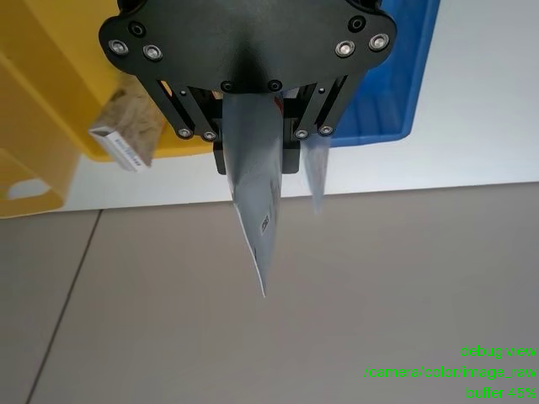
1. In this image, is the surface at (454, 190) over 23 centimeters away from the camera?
Yes.
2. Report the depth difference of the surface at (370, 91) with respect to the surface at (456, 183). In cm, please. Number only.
-10.7
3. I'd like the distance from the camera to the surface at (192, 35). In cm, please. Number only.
10.5
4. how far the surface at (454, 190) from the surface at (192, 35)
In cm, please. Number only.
52.8
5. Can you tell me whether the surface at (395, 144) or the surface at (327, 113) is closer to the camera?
surface at (327, 113)
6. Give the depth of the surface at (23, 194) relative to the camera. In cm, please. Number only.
67.4
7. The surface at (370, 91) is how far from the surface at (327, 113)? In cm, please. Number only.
30.0
